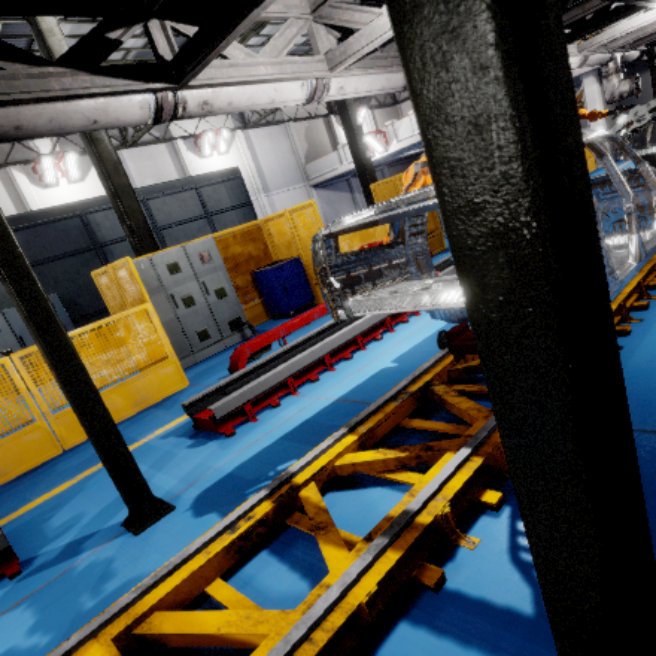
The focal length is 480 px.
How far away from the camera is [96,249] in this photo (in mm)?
15615

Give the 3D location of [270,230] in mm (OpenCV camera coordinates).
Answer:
(-1305, -2296, 11605)

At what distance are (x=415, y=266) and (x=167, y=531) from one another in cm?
334

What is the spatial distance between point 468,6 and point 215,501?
13.3 feet

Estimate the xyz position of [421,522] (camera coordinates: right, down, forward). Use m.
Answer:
(0.52, 1.08, 2.55)

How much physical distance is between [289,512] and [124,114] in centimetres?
375

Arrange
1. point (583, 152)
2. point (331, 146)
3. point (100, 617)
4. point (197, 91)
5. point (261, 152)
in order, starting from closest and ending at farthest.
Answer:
point (583, 152) → point (100, 617) → point (197, 91) → point (261, 152) → point (331, 146)

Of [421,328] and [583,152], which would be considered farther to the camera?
[421,328]

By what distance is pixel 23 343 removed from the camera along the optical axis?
13677 millimetres

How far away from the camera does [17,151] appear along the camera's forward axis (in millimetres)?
22985

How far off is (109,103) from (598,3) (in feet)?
22.6

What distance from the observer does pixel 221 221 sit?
1836 cm

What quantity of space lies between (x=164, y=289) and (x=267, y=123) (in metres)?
25.3

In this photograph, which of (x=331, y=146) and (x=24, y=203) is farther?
(x=331, y=146)

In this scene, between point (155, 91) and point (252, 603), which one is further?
point (155, 91)

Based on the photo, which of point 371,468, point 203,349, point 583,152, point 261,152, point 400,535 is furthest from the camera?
point 261,152

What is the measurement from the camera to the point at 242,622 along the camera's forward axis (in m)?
2.41

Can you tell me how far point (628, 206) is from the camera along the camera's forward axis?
14.0 feet

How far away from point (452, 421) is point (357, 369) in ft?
7.33

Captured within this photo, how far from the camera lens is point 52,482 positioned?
5.94m

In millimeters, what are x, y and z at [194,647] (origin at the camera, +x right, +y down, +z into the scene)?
(-718, 1749, 2593)

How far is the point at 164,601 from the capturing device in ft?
9.08

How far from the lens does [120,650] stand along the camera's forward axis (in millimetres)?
2605
